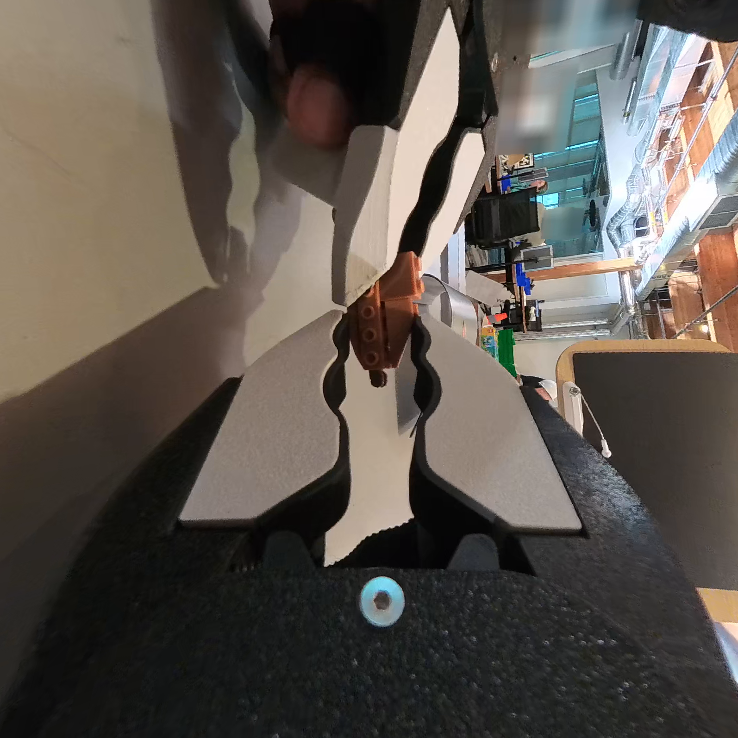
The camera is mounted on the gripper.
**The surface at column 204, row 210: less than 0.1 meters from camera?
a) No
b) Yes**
a)

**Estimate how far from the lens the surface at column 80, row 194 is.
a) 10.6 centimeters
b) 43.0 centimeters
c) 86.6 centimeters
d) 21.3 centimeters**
a)

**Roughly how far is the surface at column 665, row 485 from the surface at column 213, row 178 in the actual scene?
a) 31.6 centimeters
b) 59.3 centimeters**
b)

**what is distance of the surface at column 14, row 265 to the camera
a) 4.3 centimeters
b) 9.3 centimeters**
b)

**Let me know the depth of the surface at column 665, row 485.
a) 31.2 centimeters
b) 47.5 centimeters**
b)

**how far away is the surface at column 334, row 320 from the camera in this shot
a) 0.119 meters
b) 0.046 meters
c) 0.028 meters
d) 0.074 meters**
a)

